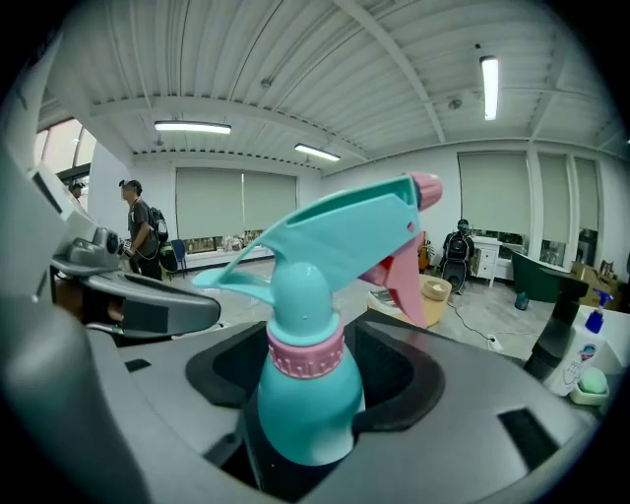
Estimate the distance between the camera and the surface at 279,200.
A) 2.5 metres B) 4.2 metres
B)
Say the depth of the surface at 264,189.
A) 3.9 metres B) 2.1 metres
A)
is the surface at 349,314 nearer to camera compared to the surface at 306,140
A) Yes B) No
A)
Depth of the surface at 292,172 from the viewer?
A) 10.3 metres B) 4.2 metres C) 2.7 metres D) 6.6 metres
B)
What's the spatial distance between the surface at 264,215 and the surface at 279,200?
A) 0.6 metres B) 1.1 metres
A)
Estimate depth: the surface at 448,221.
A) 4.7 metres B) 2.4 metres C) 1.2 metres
B)
